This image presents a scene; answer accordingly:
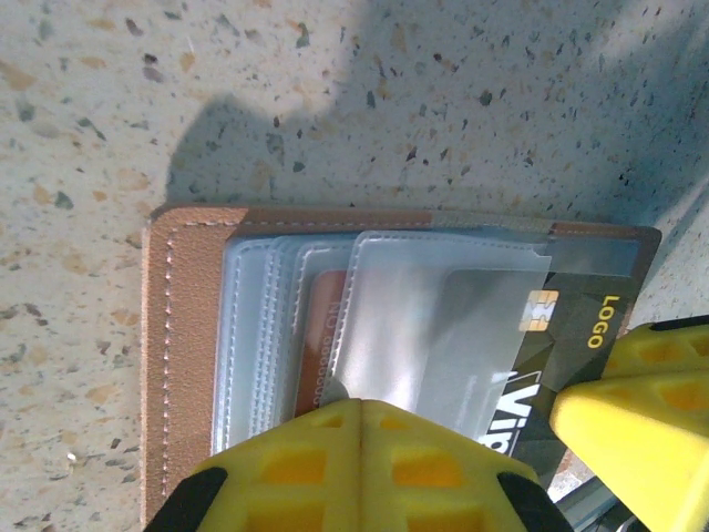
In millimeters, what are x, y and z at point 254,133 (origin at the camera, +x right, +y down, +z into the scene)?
(-17, -22, 72)

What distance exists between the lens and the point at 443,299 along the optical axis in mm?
95

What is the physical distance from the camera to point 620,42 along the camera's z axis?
11.4 centimetres

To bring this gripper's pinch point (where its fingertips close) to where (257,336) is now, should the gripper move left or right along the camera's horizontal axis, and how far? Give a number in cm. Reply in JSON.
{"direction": "left", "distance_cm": 1.9}

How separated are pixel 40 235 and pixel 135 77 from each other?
0.03 m

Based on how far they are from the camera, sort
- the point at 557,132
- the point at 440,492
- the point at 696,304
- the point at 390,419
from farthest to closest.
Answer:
the point at 696,304
the point at 557,132
the point at 390,419
the point at 440,492

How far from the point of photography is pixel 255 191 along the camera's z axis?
7.6 cm

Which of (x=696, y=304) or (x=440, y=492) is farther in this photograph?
(x=696, y=304)

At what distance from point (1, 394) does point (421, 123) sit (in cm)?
8.8

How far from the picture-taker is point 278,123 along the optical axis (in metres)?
0.07

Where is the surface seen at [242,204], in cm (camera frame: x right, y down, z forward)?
(-2.0, -1.1, 7.5)

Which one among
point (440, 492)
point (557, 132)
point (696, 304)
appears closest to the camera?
point (440, 492)

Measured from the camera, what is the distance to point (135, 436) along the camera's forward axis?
81 mm

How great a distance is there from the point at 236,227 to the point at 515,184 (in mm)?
75

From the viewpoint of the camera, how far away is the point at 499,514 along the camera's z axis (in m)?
0.05

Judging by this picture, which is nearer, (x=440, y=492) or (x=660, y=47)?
(x=440, y=492)

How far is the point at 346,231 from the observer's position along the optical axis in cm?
8.4

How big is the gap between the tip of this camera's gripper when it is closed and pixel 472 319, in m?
0.04

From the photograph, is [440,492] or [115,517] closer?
[440,492]

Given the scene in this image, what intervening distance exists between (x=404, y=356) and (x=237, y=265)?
0.04m

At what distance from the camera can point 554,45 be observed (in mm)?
101

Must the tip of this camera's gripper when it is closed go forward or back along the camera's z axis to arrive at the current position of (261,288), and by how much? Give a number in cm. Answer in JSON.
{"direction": "back", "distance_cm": 1.7}

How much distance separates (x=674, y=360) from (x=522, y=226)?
60 millimetres

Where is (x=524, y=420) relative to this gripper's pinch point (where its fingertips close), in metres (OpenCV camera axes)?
(0.046, 0.009, 0.026)

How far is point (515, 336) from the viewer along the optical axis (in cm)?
10.6

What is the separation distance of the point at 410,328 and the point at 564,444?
0.07 metres

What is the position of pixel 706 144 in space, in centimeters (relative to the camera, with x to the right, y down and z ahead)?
(13.4, -4.6, 16.3)
